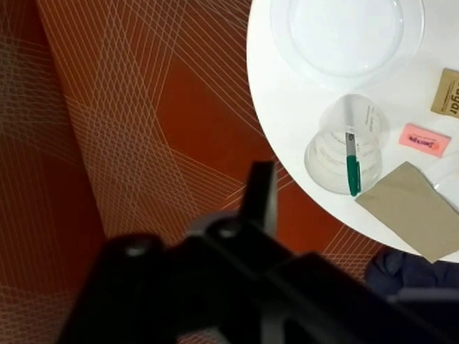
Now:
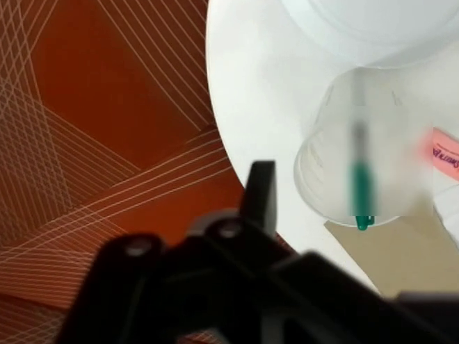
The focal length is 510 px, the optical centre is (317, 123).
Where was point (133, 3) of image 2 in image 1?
[216, 66]
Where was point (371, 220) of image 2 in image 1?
[360, 190]
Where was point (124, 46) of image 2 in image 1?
[215, 96]
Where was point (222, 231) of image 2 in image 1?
on the gripper
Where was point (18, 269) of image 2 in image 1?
hidden
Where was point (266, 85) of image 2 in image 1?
[293, 114]
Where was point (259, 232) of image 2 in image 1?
on the gripper
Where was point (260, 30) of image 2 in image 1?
[281, 82]
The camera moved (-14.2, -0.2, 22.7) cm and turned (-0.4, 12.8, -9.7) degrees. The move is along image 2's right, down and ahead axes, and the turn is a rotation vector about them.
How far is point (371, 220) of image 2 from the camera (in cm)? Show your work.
Same point in image 1: (360, 190)
Lens distortion: small
Corrected for the turn = (360, 190) rotated by (0.4, -12.8, 9.7) degrees = (234, 184)
Shift in x = 234 − 371 = -137 px
Pixels from centre = 234 − 317 = -83 px
Depth = (focal length × move right − pixels from centre × move ahead) / shift = (510 × (-14.2) − (-83) × 22.7) / (-137) = (-7242 − (-1884.1)) / (-137) = -5357.9 / (-137) = 39.1 cm
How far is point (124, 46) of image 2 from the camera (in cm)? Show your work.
Same point in image 1: (215, 96)
Lens distortion: small
Corrected for the turn = (215, 96) rotated by (0.4, -12.8, 9.7) degrees = (96, 62)
Shift in x = 96 − 124 = -28 px
Pixels from centre = 96 − 317 = -221 px
Depth = (focal length × move right − pixels from centre × move ahead) / shift = (510 × (-14.2) − (-221) × 22.7) / (-28) = (-7242 − (-5016.7)) / (-28) = -2225.3 / (-28) = 79.5 cm
